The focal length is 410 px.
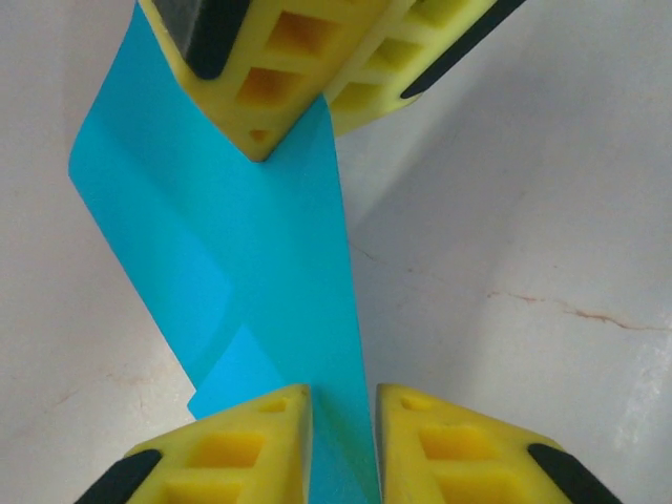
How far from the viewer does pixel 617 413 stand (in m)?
0.108

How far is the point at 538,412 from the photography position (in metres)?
0.112

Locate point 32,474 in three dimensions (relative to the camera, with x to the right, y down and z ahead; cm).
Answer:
(-9.9, 7.3, 13.3)

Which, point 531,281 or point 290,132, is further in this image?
point 531,281

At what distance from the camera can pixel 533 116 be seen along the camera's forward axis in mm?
132

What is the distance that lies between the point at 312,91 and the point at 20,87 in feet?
0.574

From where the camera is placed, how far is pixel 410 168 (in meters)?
0.135

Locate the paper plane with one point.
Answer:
(243, 273)

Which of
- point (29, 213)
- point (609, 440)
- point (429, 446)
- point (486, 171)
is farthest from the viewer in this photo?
point (29, 213)

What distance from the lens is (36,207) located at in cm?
15.9

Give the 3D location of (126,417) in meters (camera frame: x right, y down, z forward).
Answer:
(-0.068, 0.054, 0.132)

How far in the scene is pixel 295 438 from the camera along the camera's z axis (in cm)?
6.9

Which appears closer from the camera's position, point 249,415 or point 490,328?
point 249,415

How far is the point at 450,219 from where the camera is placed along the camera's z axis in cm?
12.9

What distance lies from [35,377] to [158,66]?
0.113 metres

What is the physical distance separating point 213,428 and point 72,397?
96 millimetres

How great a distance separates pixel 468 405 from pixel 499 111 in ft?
0.304

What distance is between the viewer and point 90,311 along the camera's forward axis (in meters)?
0.144
